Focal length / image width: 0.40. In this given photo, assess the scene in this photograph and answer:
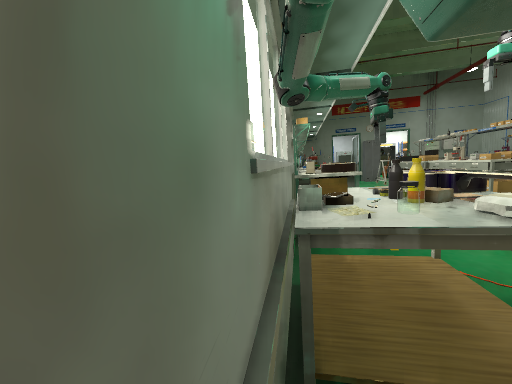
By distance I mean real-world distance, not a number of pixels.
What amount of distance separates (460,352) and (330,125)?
10351 mm

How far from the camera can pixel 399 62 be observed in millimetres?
7840

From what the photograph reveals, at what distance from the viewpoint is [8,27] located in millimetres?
82

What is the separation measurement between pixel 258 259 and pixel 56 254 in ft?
1.493

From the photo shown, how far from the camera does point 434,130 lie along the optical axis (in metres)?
9.296

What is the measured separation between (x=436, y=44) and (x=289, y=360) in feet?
27.815

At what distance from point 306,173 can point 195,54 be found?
257.9 centimetres

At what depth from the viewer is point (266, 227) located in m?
0.654

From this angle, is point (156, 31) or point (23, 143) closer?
point (23, 143)

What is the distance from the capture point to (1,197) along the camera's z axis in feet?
0.258

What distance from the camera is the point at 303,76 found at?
593 millimetres

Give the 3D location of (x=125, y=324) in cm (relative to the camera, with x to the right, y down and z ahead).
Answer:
(-7.8, 7.9, 13.0)

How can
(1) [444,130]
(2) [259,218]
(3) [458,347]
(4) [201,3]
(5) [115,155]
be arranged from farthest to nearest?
(1) [444,130]
(3) [458,347]
(2) [259,218]
(4) [201,3]
(5) [115,155]

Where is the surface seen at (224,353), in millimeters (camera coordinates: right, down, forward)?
(-41, 209, 284)

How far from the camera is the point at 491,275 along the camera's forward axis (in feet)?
5.748

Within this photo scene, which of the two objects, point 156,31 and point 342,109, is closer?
point 156,31

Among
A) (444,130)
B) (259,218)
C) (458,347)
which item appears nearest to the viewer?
(259,218)

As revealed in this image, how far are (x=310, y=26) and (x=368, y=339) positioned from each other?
110.6cm

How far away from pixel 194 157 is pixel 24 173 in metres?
0.144

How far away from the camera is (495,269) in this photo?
1.837m

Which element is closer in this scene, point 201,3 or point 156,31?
point 156,31

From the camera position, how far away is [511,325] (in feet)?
3.034

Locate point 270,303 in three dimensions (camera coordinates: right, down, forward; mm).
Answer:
(37, 285, 559)
